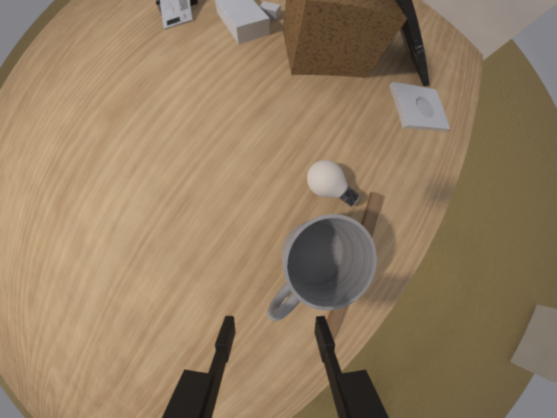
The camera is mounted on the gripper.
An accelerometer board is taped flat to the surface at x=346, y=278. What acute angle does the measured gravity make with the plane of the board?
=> 3 degrees.
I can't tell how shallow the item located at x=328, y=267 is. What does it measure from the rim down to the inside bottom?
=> 2.6 in.
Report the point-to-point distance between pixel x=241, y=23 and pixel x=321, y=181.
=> 9.1 in.
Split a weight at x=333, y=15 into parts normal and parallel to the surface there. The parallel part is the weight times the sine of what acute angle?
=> 90 degrees.
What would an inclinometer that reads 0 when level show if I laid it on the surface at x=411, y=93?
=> 0 degrees.
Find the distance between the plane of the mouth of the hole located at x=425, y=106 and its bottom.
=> 0.3 in.
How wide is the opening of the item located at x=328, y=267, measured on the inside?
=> 2.8 in.
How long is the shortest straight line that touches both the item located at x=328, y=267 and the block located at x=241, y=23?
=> 10.0 in.
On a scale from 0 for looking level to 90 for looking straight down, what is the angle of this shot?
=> 85 degrees.
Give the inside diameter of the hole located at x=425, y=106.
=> 1.3 in.
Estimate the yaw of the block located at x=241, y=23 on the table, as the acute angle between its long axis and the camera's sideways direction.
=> 64 degrees.
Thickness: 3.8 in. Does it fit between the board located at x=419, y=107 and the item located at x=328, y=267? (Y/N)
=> Y.
